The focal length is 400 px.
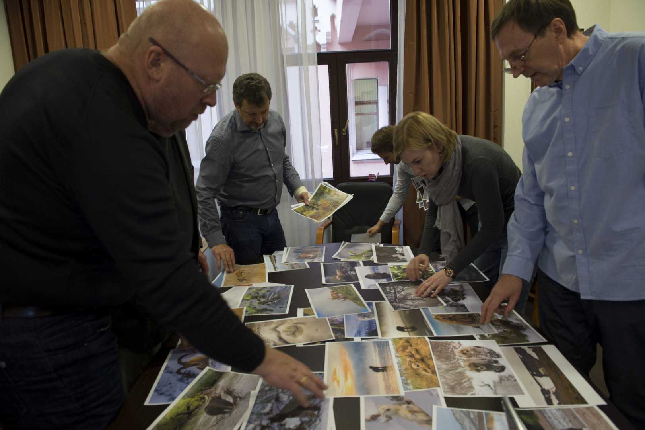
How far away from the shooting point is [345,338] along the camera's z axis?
1.20 m

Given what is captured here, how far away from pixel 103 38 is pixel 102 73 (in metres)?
3.31

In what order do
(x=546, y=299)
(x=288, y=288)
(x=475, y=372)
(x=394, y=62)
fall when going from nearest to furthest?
(x=475, y=372) < (x=546, y=299) < (x=288, y=288) < (x=394, y=62)

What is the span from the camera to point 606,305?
1.17 meters

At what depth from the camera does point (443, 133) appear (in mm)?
1717

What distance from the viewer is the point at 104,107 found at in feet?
2.30

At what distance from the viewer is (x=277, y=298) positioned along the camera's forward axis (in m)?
1.53

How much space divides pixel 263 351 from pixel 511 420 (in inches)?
21.3

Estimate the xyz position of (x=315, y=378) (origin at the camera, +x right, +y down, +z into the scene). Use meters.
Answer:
(-0.01, 0.34, 0.84)

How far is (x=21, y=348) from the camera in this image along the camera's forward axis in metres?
0.80

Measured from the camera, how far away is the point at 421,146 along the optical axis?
1690 millimetres

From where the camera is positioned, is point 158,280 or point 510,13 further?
point 510,13

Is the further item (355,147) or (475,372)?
(355,147)

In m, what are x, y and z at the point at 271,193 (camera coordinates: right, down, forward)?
(-0.33, -0.14, 2.53)

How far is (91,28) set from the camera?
340 centimetres

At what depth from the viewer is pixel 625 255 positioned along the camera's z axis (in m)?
1.13

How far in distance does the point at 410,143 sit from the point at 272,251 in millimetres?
1270

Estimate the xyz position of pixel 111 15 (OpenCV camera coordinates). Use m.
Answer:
(-1.79, -1.70, 3.36)

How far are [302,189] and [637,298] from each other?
1.81 meters

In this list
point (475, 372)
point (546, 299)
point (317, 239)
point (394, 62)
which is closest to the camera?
point (475, 372)

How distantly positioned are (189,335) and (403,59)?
3315 millimetres

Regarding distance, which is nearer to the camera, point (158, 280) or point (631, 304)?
point (158, 280)

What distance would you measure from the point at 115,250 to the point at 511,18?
1.21 meters
